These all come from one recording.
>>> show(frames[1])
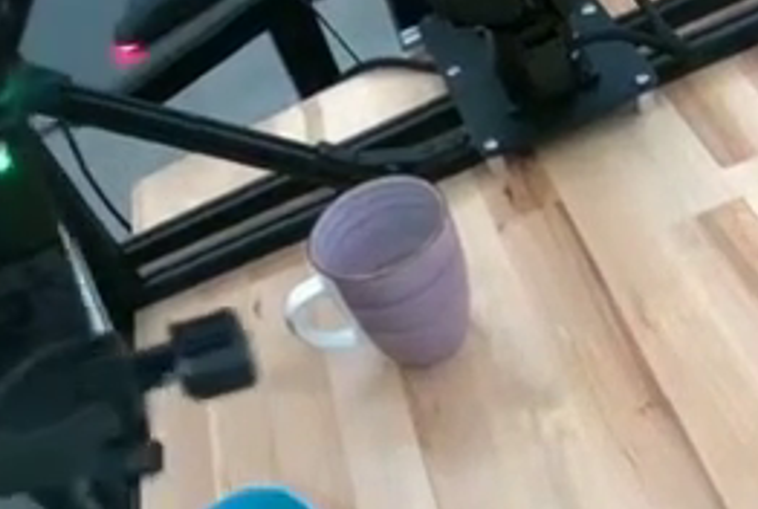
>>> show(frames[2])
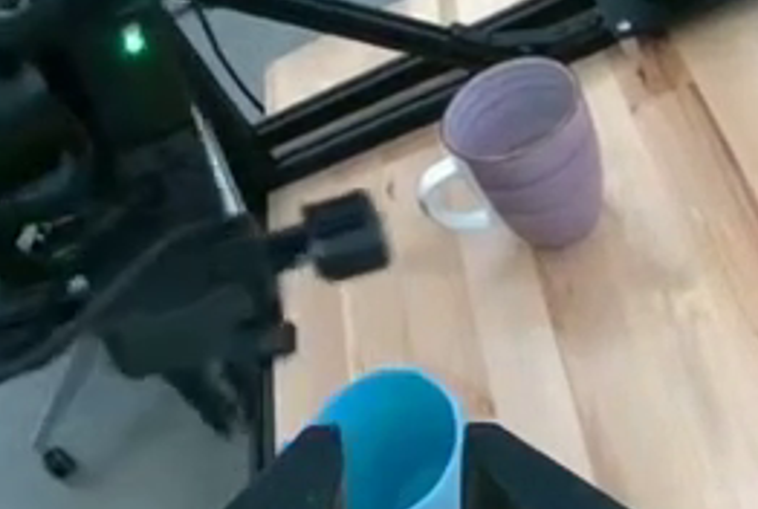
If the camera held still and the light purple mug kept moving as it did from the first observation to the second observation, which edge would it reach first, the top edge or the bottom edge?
The top edge
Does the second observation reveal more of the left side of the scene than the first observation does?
Yes
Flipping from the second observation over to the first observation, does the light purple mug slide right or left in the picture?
Left
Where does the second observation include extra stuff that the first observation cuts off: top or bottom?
Bottom
